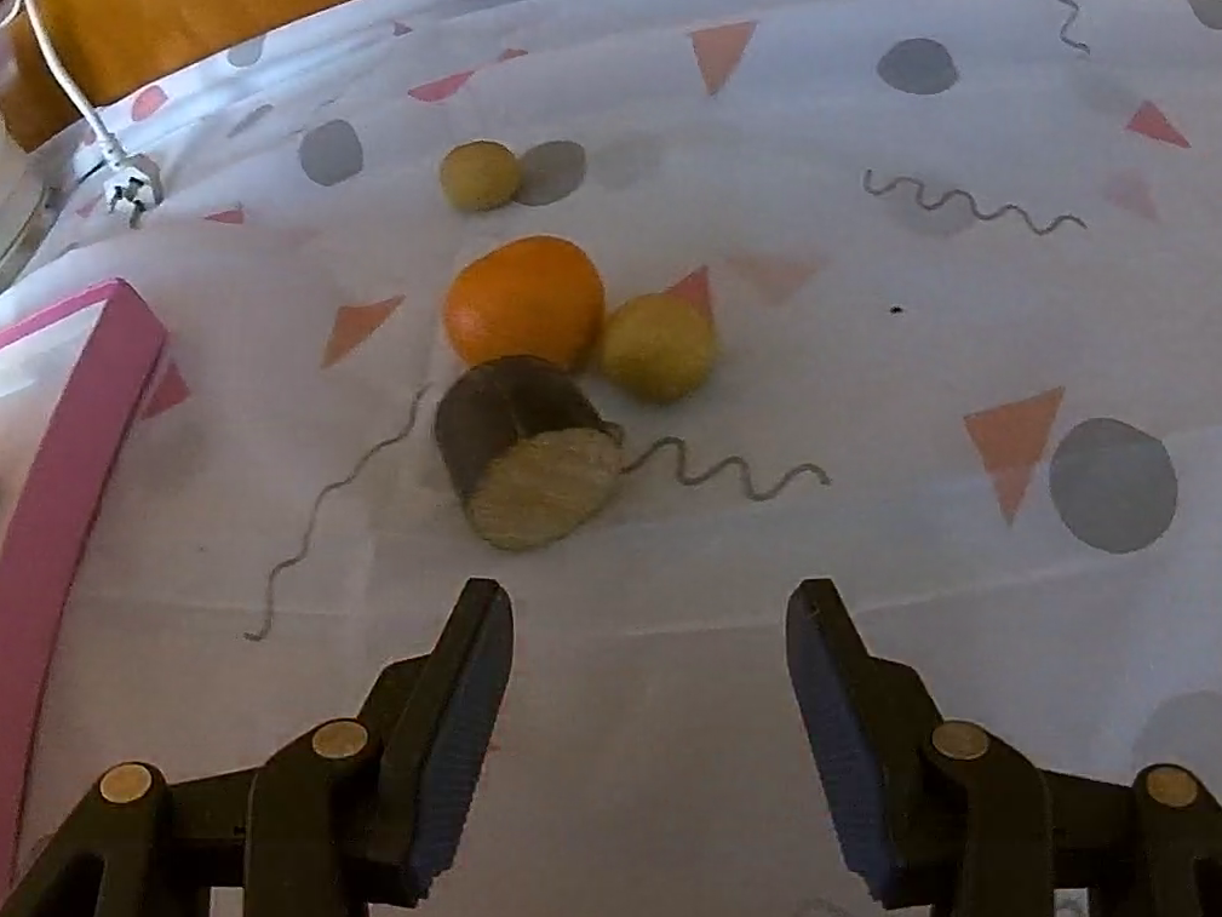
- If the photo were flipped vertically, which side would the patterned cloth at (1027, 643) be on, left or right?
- Right.
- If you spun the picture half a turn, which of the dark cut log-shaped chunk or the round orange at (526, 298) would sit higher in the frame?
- The dark cut log-shaped chunk.
